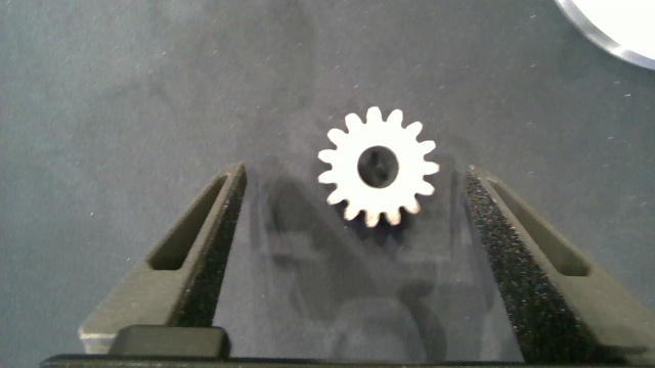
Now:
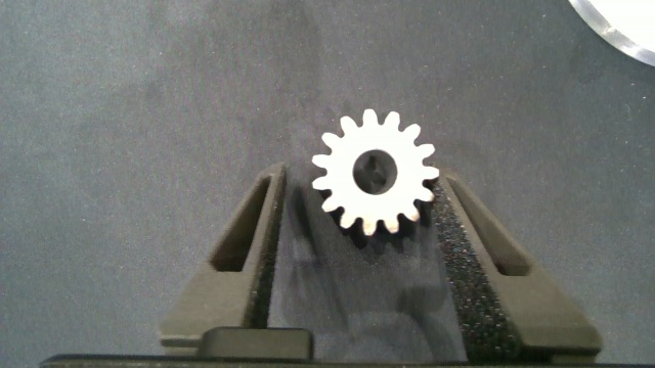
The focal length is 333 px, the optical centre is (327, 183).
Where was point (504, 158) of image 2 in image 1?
[494, 154]
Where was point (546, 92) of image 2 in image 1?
[534, 90]
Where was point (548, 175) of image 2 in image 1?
[536, 169]
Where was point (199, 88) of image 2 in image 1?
[201, 87]
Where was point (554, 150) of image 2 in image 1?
[542, 146]
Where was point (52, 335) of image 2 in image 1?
[63, 324]
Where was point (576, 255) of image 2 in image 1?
hidden
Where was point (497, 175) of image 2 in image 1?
[488, 170]
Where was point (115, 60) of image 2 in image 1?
[119, 60]
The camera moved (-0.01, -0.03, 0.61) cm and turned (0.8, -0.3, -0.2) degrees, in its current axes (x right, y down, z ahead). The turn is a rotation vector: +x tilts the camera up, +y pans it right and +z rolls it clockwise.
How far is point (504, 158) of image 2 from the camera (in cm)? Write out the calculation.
Match in image 1: (494, 154)
Lens distortion: small
Corrected for the turn = (494, 154) rotated by (-0.8, 0.3, 0.2) degrees = (496, 159)
Parallax in x = 496 − 504 = -8 px, too small to triangulate
Depth by eye ≈ 13.9 cm
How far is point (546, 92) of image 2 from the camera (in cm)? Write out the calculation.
Match in image 1: (534, 90)
Lens distortion: small
Corrected for the turn = (534, 90) rotated by (-0.8, 0.3, 0.2) degrees = (536, 95)
Parallax in x = 536 − 546 = -10 px
Pixels from centre = 536 − 327 = 209 px
Depth = (focal length × move right − pixels from centre × move ahead) / parallax = (333 × (-0.01) − 209 × 0.61) / (-10) = (-3.33 − 127.49) / (-10) = -130.82 / (-10) = 13.1 cm
